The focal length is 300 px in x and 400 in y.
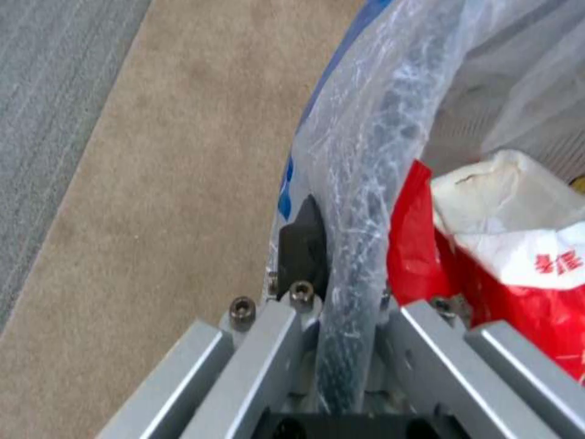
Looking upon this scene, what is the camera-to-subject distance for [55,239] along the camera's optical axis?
517 millimetres

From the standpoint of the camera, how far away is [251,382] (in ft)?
0.22

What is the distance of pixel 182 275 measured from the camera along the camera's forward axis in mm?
499

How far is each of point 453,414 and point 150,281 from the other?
1.668ft

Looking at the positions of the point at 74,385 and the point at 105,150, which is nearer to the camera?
the point at 74,385

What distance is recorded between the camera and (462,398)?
6.6 cm

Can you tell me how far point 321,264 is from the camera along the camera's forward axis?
0.358ft

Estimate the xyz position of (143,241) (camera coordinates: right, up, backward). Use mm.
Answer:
(-261, -25, -518)

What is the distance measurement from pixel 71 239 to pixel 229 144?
0.31 m

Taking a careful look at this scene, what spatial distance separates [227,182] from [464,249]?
0.46 metres

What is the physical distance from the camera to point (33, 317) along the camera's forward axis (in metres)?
0.47

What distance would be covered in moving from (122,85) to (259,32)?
312mm

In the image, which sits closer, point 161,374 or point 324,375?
point 161,374

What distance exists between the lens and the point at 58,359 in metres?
0.45

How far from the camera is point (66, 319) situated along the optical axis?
0.47 meters

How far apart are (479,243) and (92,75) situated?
30.59 inches

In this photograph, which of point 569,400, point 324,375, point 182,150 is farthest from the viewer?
point 182,150

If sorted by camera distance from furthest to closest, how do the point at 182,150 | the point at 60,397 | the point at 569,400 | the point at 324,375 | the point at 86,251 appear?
1. the point at 182,150
2. the point at 86,251
3. the point at 60,397
4. the point at 324,375
5. the point at 569,400

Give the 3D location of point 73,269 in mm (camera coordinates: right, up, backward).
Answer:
(-373, -60, -499)

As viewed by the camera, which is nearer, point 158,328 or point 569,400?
point 569,400

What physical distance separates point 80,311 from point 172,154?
255mm

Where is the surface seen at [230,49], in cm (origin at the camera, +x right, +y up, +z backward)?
(-13.9, 28.9, -66.4)

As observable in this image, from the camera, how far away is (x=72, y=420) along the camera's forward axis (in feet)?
1.40
